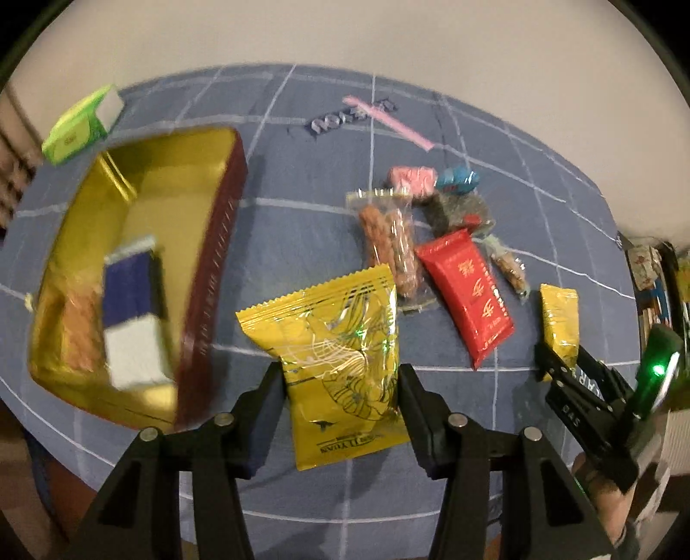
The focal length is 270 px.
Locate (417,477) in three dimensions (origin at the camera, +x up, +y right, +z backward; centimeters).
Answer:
(-14.1, 6.0, -16.5)

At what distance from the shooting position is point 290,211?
8.49 inches

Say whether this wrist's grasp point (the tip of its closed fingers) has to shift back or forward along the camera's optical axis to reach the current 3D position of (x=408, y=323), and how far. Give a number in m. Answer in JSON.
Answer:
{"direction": "forward", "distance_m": 0.070}

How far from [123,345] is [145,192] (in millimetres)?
158

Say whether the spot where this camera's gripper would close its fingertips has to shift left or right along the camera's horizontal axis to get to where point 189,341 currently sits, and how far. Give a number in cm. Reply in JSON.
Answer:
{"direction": "left", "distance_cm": 8.8}

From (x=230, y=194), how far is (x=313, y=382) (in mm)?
159

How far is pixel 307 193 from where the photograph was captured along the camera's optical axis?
223 millimetres

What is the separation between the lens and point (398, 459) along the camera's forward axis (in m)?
0.168

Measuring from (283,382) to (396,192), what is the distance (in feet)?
0.592

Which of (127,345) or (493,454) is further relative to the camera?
(127,345)

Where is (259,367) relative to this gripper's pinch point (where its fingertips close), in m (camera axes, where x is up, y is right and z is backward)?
(-0.015, -0.056, -0.046)

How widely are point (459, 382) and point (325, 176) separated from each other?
21.7cm

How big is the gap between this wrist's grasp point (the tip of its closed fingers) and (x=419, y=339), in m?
0.092

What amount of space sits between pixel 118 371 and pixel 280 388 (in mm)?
145

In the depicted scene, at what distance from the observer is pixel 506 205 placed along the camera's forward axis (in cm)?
26.1

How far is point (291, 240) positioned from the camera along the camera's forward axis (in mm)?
208

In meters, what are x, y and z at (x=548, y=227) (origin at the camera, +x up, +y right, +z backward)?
(0.094, 0.282, -0.267)

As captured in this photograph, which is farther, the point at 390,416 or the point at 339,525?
the point at 339,525

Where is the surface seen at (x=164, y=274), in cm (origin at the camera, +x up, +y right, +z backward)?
(1.9, -14.5, -18.4)

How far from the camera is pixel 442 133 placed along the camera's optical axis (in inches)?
11.11

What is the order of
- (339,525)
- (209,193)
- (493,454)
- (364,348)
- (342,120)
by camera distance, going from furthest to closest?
(342,120) > (209,193) > (339,525) > (364,348) > (493,454)

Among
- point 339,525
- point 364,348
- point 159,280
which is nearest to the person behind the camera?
point 364,348

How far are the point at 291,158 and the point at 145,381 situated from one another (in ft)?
0.769

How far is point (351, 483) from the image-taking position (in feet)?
0.520

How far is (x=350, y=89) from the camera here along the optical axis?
0.942ft

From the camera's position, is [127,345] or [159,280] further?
[159,280]

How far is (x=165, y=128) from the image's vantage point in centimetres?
23.2
